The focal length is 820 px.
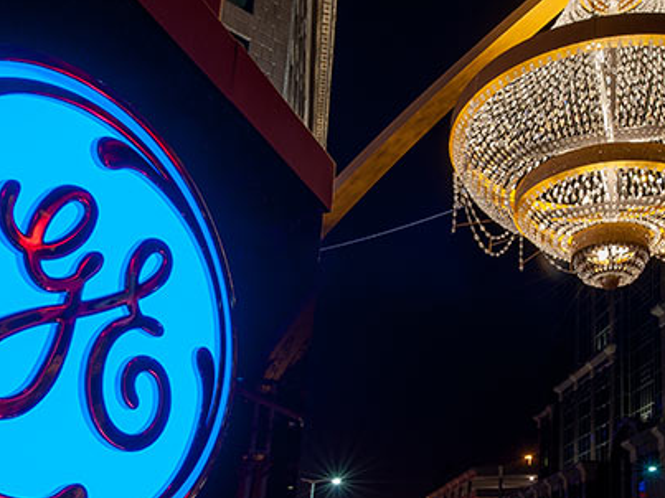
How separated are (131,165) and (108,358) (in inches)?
20.9

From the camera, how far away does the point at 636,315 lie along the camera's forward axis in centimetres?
6465

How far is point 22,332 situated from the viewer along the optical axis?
1646 mm

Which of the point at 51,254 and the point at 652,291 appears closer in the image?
the point at 51,254

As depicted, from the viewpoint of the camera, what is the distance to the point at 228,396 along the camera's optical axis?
8.41 feet

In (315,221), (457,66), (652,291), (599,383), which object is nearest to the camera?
(315,221)

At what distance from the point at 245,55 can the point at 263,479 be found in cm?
160

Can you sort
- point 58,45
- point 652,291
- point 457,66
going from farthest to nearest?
point 652,291 → point 457,66 → point 58,45

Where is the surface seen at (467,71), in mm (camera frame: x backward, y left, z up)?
(-5872, -951, 1261)

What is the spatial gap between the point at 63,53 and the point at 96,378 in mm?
845

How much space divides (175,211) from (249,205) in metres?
0.79

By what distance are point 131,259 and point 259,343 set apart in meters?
1.10

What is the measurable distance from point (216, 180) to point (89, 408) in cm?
121

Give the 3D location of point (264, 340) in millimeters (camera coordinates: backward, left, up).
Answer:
(-3137, 262, -348)

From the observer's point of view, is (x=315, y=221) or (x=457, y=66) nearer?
(x=315, y=221)

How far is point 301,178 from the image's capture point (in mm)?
3585

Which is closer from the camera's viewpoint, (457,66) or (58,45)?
(58,45)

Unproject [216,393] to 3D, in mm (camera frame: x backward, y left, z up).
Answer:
(-2473, 351, -434)

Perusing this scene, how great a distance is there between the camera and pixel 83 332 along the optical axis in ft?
6.01

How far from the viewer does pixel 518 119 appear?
516cm

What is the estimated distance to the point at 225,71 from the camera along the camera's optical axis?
290cm

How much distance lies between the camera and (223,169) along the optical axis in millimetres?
2942

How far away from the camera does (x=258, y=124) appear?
3153 mm
